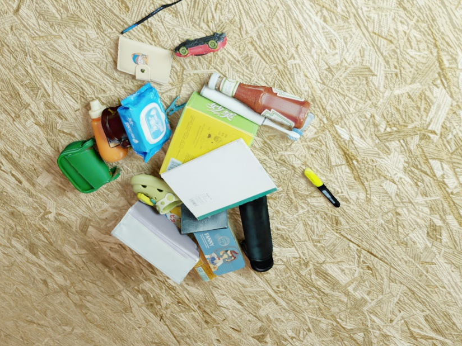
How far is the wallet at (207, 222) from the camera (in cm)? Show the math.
Opposite edges: (180, 219), (228, 219)
True size across the view ≈ 11.1 cm
Apparent size = 228 − 180 = 48 px
Focal length ≈ 510 px
Depth = focal length × true size ÷ apparent size = 510 × 11.1 ÷ 48 = 117.9 cm
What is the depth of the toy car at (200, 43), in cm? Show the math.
Opposite edges: (173, 52), (227, 39)
True size across the view ≈ 10.5 cm
Apparent size = √((227 − 173)² + (52 − 39)²) = 56 px
Depth = focal length × true size ÷ apparent size = 510 × 10.5 ÷ 56 = 95.6 cm
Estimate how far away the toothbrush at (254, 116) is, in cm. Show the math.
Opposite edges: (202, 88), (298, 139)
True size across the view ≈ 22.1 cm
Apparent size = √((298 − 202)² + (139 − 88)²) = 109 px
Depth = focal length × true size ÷ apparent size = 510 × 22.1 ÷ 109 = 103.4 cm
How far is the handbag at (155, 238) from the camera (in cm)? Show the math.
Opposite edges: (124, 215), (194, 267)
True size across the view ≈ 20.5 cm
Apparent size = √((194 − 124)² + (267 − 215)²) = 87 px
Depth = focal length × true size ÷ apparent size = 510 × 20.5 ÷ 87 = 120.2 cm
